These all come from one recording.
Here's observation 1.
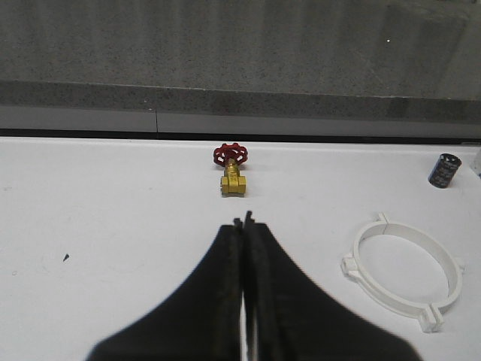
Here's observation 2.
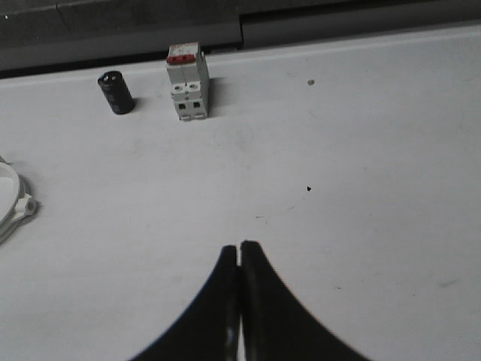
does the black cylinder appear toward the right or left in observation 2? left
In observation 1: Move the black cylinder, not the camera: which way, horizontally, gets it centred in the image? left
